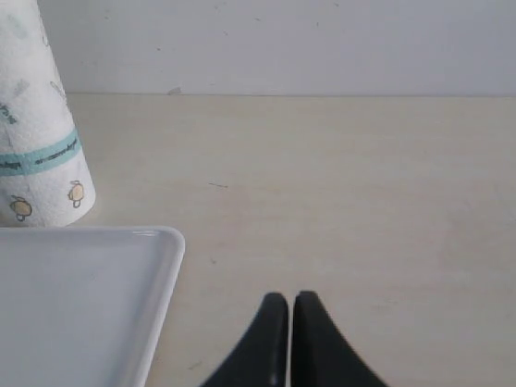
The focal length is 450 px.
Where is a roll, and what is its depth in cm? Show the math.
Position in the image: (42, 139)
Endpoints: (48, 38), (48, 226)
Size in the image = 226 - 38 = 188 px
Actual size ≈ 16.2 cm
Depth = focal length * actual size / size in the image = 450 * 16.2 / 188 = 38.8 cm
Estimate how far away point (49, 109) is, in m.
0.378
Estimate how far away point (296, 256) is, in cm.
38.8
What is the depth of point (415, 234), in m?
0.408
